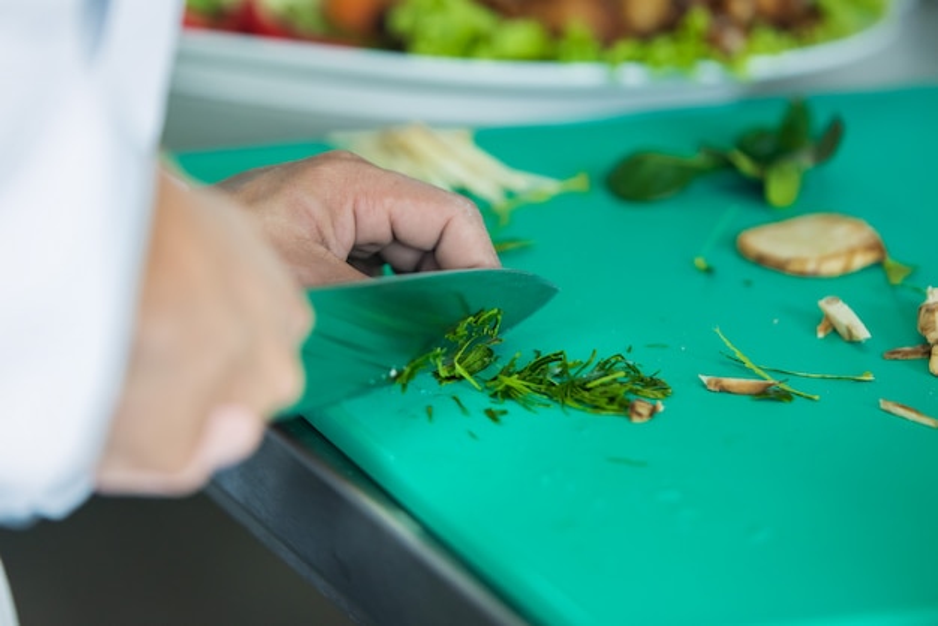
the green leaf at x=658, y=174 length estimate - 2 inches
less depth (the green leaf at x=658, y=174 vs the knife) - the knife
